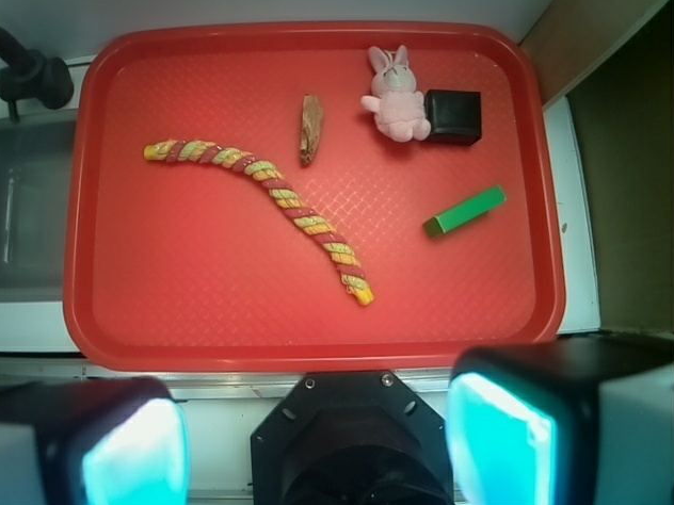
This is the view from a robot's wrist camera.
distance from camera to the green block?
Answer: Approx. 28.4cm.
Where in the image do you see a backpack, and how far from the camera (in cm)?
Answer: Not visible.
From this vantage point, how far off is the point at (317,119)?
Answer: Approx. 29.4cm.
